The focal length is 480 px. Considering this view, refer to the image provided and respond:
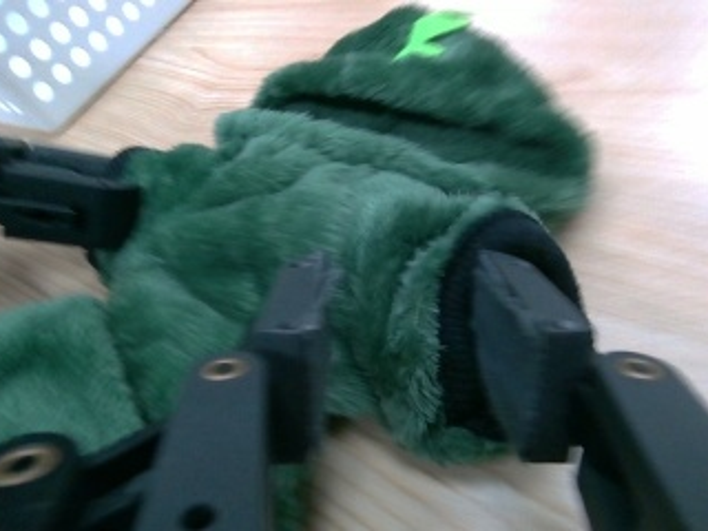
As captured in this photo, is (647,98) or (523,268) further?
(647,98)

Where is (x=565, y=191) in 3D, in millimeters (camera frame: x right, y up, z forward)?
(62, 22, 139)

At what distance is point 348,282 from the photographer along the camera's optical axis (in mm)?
99

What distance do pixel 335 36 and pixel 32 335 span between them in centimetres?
19.6

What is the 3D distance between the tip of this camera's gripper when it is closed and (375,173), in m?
0.03

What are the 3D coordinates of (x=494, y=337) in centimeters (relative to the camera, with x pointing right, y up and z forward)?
(2.4, -1.2, 8.2)

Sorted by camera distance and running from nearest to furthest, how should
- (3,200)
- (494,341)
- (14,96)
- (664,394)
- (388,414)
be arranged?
1. (664,394)
2. (494,341)
3. (388,414)
4. (3,200)
5. (14,96)

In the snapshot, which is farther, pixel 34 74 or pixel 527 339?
pixel 34 74

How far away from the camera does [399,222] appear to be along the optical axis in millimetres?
92

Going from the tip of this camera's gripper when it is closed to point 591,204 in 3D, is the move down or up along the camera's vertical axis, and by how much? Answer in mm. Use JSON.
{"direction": "up", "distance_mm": 24}

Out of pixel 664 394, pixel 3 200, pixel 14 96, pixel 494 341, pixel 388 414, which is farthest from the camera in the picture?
pixel 14 96

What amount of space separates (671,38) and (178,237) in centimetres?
18.1

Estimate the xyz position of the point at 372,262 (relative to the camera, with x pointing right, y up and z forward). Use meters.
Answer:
(0.004, 0.001, 0.093)

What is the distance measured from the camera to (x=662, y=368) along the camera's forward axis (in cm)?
6.7

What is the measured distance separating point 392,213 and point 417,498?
0.07 m

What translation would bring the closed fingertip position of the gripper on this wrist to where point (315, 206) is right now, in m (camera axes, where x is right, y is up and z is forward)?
(-0.020, 0.020, 0.001)

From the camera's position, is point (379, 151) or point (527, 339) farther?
point (379, 151)

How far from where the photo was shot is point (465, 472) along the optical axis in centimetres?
11.2

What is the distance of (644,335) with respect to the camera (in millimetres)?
115

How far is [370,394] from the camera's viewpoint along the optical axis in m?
0.10

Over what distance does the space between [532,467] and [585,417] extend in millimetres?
47

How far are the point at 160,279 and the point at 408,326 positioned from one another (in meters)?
0.08

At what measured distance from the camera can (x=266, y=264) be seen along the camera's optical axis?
12.0 centimetres

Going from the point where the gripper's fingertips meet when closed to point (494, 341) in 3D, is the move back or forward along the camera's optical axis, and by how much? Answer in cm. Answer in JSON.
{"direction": "back", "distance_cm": 3.0}

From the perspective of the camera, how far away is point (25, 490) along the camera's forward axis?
5.3cm

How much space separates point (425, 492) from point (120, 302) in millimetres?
94

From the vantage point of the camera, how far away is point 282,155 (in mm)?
145
